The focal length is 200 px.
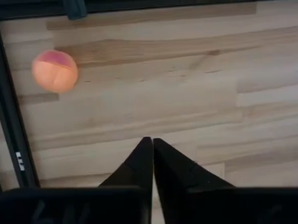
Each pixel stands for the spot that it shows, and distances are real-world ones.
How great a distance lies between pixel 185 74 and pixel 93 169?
20.4cm

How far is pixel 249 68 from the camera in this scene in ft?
1.068

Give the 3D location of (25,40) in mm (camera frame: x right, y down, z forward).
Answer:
(-160, -92, 247)

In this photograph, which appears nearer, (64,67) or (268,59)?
(64,67)

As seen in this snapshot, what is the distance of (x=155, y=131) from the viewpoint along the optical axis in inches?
12.52

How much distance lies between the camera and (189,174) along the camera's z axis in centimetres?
6.7

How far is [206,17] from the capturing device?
0.291 metres

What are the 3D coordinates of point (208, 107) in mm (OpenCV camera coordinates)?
(93, -7, 327)

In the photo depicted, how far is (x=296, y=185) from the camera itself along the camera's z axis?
1.345ft

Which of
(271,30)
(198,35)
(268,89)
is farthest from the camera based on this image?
(268,89)

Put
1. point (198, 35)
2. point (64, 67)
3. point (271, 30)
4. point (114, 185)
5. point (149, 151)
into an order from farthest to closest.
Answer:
1. point (271, 30)
2. point (198, 35)
3. point (64, 67)
4. point (149, 151)
5. point (114, 185)

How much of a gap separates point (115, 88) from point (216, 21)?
0.174 meters

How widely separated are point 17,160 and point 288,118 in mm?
443

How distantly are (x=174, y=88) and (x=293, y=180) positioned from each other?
1.017 ft

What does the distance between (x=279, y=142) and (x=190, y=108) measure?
186 millimetres

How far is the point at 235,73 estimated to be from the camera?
0.323m

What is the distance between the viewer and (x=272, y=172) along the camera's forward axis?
39.0 centimetres

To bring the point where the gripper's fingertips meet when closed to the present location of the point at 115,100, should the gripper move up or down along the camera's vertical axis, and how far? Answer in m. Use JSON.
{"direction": "up", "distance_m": 0.037}

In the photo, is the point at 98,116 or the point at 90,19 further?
the point at 98,116

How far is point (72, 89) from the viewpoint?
0.275m

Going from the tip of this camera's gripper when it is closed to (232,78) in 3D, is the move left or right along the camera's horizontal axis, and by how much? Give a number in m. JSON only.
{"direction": "right", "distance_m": 0.127}

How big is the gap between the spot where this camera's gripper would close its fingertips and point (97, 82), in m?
0.197

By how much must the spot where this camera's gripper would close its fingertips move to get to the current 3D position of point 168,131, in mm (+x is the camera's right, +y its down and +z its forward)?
(28, 10, 213)

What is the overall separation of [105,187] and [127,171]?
1.26 inches

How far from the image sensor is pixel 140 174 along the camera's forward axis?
0.217 feet

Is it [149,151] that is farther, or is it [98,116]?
[98,116]

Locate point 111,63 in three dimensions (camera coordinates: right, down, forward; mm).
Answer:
(-53, -67, 279)
